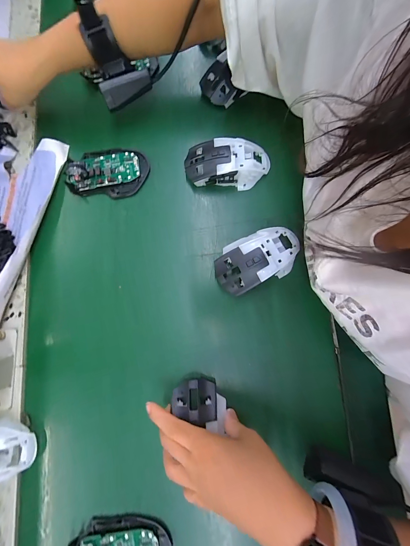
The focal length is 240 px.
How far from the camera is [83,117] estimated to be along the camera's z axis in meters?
0.39

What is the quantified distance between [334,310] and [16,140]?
49.0cm

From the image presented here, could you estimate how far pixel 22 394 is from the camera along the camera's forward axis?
30.8 centimetres

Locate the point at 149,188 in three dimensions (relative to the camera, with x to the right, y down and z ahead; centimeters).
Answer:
(-7.9, -12.1, 34.6)

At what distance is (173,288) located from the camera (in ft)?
1.26

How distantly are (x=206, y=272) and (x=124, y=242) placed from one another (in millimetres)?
133

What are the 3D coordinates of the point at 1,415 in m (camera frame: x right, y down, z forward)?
(-0.253, 0.178, 0.302)

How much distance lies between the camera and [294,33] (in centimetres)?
22.7

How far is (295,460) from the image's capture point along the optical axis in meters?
0.25

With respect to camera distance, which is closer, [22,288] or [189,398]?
[189,398]

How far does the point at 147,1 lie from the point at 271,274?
33.1 cm

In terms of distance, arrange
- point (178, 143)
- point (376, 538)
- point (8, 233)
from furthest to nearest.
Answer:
point (178, 143) → point (8, 233) → point (376, 538)

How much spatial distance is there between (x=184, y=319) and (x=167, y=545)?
0.839 ft

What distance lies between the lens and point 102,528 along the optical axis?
276 mm

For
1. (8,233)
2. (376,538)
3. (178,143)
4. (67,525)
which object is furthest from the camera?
(178,143)

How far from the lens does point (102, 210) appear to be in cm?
34.6

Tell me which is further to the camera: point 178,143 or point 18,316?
point 178,143

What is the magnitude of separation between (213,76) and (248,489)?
1.580 feet

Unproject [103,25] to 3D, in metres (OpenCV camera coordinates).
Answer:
(-0.111, -0.273, 0.267)

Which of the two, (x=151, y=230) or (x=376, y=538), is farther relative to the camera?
(x=151, y=230)

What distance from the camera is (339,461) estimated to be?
24.6 cm

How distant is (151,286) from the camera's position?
14.81 inches

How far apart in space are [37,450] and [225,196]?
40.2 cm
